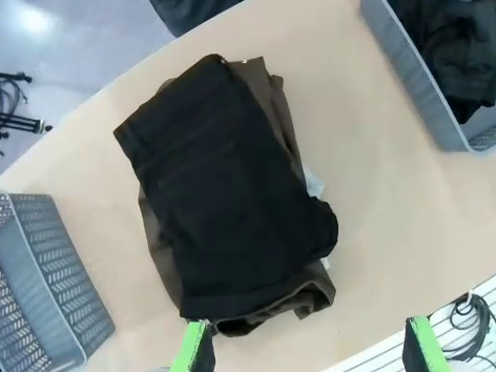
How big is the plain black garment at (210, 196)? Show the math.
Real size ≈ 31.2 cm
Opposite edges: (147, 103), (280, 297)
Size in the image = √((280 - 147)² + (297 - 103)²) = 235 px
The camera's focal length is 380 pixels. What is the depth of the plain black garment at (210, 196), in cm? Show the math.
Distance = focal length · real size / size in the image = 380 · 31.2 / 235 = 50.5 cm
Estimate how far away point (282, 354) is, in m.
0.601
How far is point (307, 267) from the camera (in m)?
0.541
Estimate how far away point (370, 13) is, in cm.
50.7
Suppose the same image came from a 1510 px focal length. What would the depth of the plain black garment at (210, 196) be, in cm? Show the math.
Distance = focal length · real size / size in the image = 1510 · 31.2 / 235 = 200.5 cm
